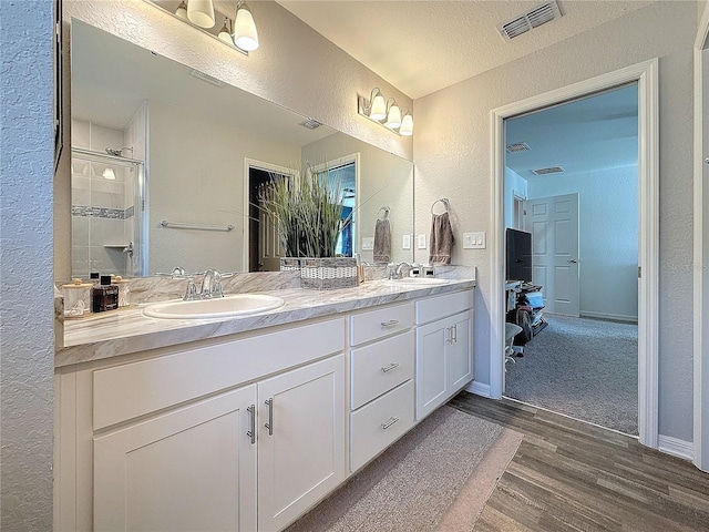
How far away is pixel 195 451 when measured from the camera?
82 cm

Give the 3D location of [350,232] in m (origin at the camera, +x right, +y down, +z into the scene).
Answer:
(-0.03, -0.23, 2.12)

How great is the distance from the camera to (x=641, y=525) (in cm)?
113

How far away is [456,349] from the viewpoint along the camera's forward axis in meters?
1.98

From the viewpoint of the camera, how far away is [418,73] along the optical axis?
2.18m

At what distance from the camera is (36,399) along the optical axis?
474 millimetres

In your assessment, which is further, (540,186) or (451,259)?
(540,186)

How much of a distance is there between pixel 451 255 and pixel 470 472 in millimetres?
1377

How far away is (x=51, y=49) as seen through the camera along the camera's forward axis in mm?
491

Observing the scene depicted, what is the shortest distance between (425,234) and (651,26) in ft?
5.35

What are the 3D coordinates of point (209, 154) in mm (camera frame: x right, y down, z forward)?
(-666, -513, 1423)

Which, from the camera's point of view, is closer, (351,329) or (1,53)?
(1,53)

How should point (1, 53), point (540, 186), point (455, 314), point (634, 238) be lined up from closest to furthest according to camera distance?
point (1, 53) < point (455, 314) < point (634, 238) < point (540, 186)

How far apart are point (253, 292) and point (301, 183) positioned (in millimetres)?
638

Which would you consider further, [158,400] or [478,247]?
[478,247]

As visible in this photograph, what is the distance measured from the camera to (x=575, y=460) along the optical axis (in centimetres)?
150

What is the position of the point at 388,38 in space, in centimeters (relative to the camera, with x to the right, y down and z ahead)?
(20, -136, 185)

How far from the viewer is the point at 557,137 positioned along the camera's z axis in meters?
3.53

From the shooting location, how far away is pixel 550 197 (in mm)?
5047

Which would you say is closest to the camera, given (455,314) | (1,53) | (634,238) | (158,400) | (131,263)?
(1,53)

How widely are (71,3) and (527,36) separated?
85.4 inches

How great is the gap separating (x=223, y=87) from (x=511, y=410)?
2.43 meters

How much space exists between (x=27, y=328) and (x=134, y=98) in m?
1.12
